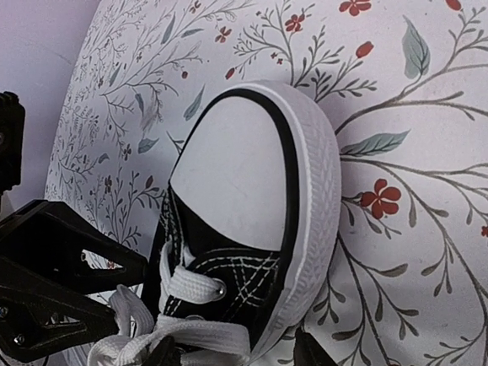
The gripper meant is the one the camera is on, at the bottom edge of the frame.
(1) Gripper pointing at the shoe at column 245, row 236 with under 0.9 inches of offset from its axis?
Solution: No.
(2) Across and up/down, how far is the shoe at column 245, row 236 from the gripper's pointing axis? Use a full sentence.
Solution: The alignment correction needed for the shoe at column 245, row 236 in the gripper's own frame is 3 millimeters right and 36 millimeters up.
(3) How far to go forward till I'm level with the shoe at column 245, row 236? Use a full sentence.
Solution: The axial distance from the jaws to the shoe at column 245, row 236 is 18 millimeters.
